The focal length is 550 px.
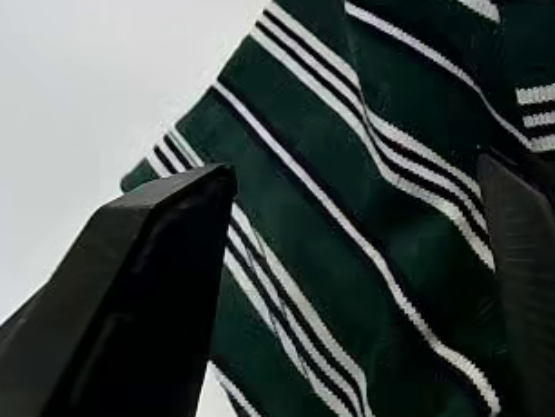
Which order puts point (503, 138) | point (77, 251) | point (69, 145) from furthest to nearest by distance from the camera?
point (69, 145) → point (503, 138) → point (77, 251)

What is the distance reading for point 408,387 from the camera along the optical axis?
0.10m

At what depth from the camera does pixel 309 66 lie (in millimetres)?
132

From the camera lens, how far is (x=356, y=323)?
0.369 ft

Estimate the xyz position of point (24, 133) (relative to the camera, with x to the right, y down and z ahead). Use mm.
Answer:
(-89, -27, 201)

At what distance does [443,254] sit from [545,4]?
4.8 cm

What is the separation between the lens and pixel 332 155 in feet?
0.41

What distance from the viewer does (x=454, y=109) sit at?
10.0cm

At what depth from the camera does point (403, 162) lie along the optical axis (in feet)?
0.35

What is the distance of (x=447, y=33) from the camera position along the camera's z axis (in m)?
0.10

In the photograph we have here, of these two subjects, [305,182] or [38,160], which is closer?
[305,182]

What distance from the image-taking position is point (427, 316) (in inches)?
3.99

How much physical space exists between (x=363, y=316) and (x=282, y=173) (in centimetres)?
3.9

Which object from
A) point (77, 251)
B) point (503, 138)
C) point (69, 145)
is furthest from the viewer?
point (69, 145)

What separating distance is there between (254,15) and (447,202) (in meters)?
0.08

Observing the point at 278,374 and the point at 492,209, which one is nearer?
the point at 492,209

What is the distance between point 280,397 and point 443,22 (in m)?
0.09

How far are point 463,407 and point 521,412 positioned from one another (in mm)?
10

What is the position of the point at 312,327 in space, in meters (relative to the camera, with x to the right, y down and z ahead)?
(0.008, 0.025, 0.118)

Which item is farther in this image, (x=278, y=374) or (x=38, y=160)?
(x=38, y=160)

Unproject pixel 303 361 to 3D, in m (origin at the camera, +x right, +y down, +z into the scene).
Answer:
(0.006, 0.032, 0.119)

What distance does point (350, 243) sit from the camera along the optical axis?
11.5cm

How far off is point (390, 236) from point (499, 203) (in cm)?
3.0
